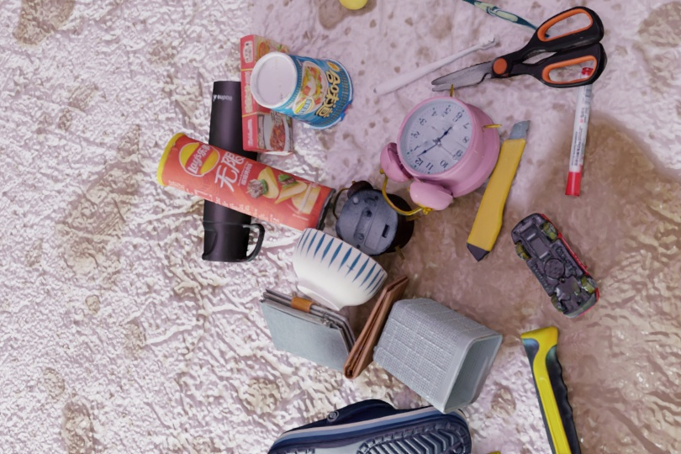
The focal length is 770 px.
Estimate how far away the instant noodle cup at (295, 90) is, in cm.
98.8
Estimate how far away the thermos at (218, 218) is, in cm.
105.1
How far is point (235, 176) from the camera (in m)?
0.944
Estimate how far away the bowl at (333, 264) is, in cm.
92.6
